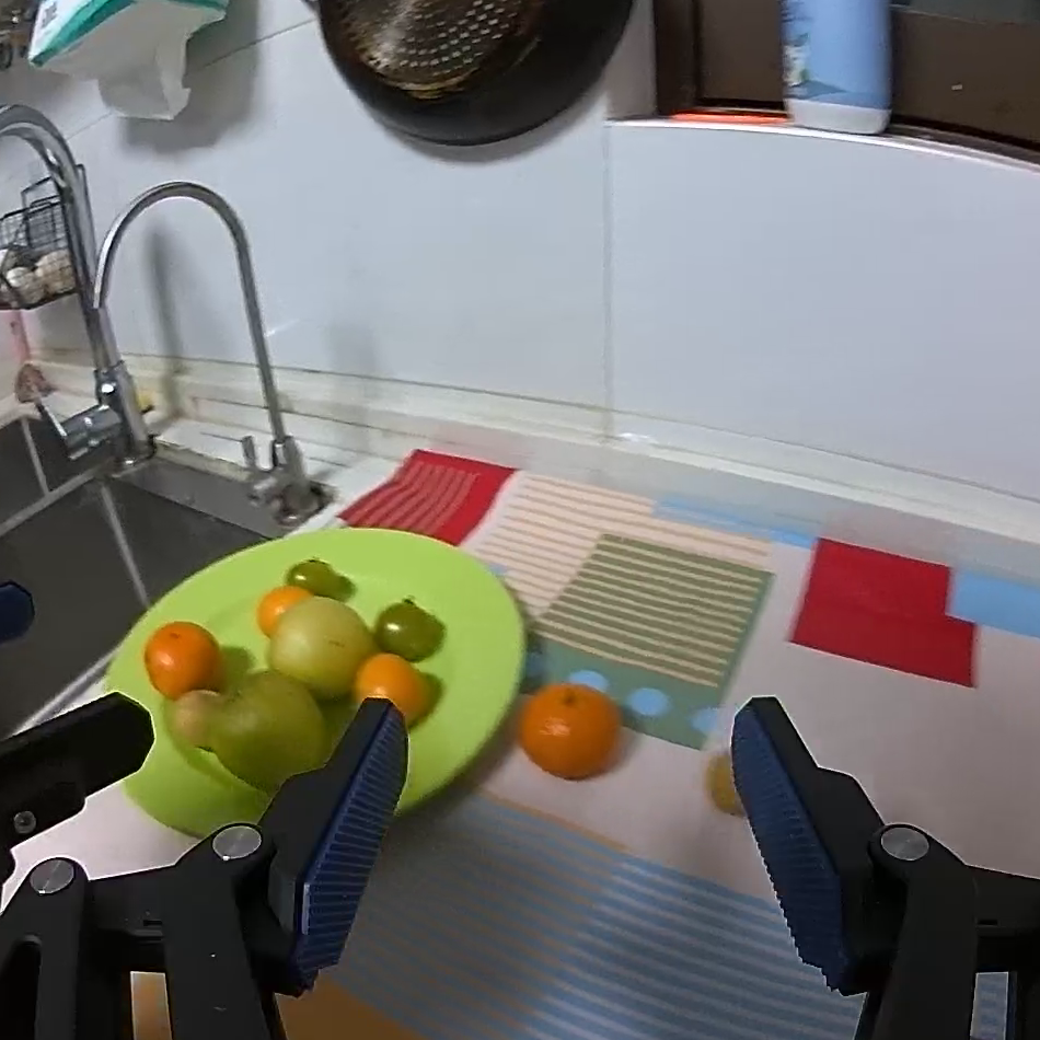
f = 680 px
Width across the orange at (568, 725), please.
4 centimetres
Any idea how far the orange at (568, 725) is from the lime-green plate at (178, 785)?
17 centimetres
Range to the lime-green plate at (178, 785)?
24 centimetres
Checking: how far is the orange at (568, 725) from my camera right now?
26 centimetres
